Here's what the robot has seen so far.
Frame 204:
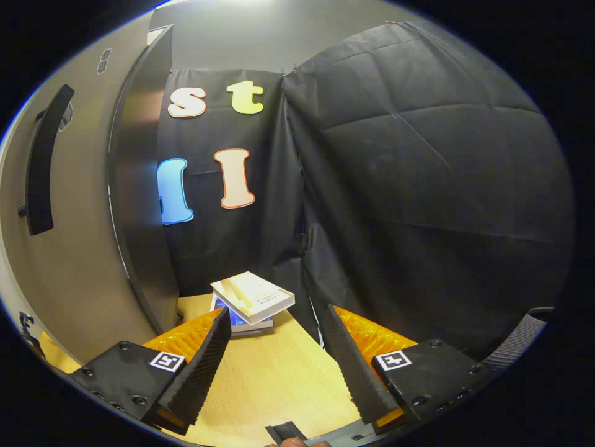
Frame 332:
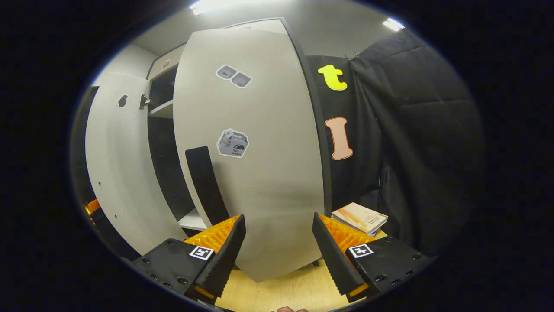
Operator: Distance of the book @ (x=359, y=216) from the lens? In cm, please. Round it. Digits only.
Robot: 57
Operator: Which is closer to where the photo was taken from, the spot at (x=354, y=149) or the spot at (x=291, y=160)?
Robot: spot at (x=291, y=160)
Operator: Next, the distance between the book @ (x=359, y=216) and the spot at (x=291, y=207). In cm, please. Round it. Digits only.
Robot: 54
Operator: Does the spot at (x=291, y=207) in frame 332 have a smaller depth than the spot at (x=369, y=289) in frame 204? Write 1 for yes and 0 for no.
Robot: 1
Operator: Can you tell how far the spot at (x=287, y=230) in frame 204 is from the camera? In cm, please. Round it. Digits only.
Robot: 99
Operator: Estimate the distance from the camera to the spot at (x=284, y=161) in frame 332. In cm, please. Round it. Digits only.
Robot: 26
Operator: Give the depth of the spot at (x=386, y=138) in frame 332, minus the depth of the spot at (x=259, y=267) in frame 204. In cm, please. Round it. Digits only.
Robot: -28
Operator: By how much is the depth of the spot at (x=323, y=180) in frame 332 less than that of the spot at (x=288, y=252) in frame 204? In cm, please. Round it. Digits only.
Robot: 72
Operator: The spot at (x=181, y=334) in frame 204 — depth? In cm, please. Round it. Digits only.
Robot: 8
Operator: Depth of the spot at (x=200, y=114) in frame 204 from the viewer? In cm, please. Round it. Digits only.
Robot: 73
